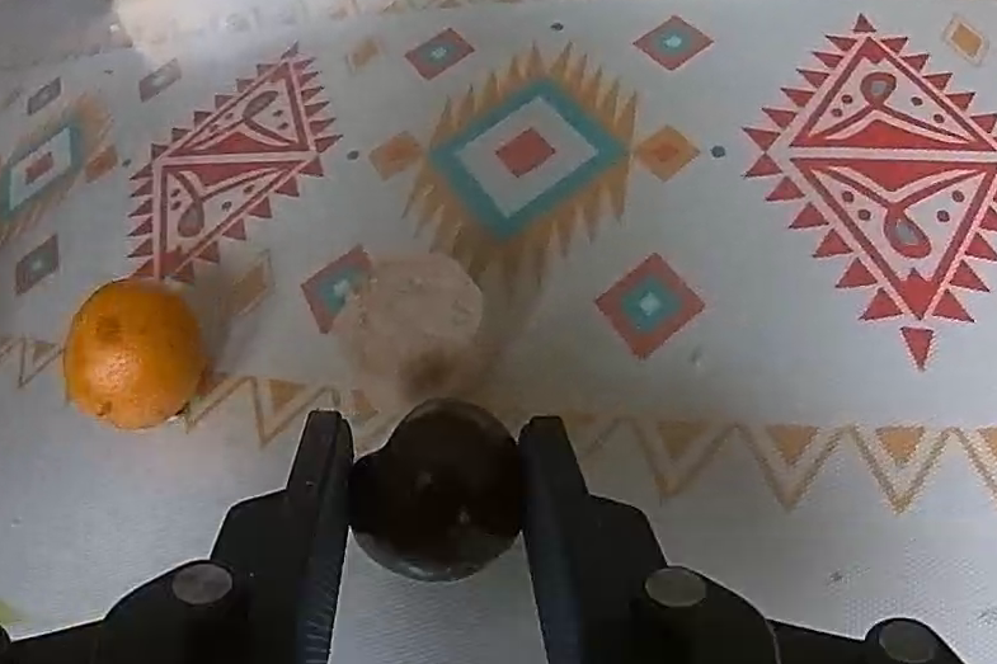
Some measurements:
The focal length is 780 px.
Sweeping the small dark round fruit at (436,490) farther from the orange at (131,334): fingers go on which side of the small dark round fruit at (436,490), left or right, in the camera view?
left

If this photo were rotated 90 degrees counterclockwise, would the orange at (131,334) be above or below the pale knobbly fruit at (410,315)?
below

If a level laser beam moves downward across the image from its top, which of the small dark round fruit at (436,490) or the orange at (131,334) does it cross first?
the orange

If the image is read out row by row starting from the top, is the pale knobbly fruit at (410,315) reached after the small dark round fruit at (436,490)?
no

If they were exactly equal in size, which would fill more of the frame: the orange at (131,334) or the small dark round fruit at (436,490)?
the small dark round fruit

